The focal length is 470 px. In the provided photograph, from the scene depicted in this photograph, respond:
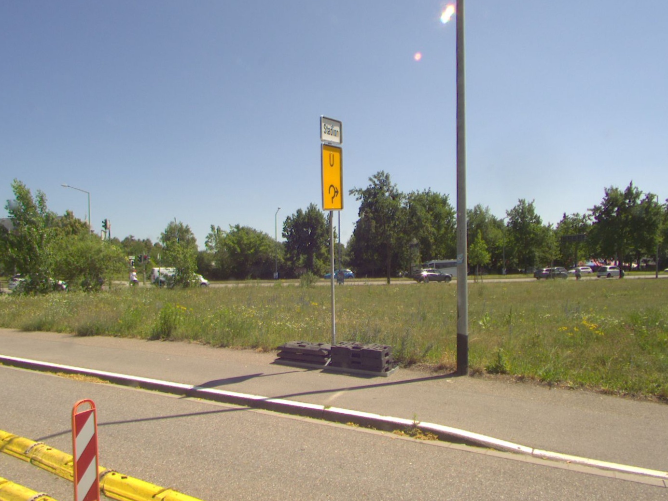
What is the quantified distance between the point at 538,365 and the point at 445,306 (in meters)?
13.5

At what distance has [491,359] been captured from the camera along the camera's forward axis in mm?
7346

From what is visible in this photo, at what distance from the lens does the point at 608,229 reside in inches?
2221

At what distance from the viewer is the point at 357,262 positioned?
263 feet

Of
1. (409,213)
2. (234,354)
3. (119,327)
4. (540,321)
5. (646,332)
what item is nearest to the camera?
(234,354)

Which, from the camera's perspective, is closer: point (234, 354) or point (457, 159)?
point (457, 159)

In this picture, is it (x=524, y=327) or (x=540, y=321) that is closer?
(x=524, y=327)

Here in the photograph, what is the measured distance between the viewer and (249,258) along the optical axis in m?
73.0

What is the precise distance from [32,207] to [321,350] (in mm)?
22851

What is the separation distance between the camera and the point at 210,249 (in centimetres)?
6888

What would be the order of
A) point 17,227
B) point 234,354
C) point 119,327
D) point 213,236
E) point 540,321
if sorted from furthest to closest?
point 213,236 → point 17,227 → point 540,321 → point 119,327 → point 234,354

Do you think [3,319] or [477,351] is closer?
[477,351]

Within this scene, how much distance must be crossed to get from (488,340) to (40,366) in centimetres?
786

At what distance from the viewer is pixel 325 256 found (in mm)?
78765

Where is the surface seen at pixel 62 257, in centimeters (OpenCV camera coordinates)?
(-1461, 36, 2465)

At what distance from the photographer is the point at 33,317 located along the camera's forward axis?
11.5 metres

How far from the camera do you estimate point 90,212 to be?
163 ft

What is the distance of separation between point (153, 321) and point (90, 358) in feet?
13.9

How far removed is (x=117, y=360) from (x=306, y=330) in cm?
353

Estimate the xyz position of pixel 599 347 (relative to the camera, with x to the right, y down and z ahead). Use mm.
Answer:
(4412, 1567, 8121)

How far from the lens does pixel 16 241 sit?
23.0 metres

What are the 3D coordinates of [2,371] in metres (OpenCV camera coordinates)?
(-5.31, 1.86, 7.20)

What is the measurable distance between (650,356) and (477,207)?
75817 mm
